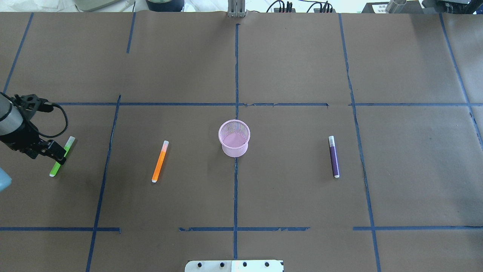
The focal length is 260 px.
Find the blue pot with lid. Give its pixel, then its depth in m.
(159, 5), 1.096 m
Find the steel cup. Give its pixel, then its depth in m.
(392, 7), 1.077 m
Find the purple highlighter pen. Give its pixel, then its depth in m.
(334, 160), 0.826 m
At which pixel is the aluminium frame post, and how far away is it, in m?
(236, 8), 0.989 m
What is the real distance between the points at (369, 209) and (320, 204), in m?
0.142
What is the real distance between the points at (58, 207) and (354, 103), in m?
0.983
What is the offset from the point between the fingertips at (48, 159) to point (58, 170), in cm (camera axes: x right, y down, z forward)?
0.1, 3.8, 4.0
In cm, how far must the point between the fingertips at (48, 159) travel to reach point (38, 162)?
9.1
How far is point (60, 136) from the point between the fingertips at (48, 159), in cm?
10.6
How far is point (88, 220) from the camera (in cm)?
76.1
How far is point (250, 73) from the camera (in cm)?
94.4
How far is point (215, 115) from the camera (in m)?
0.885
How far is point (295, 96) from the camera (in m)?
0.908
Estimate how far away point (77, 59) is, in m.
0.954
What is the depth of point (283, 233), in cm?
75.5
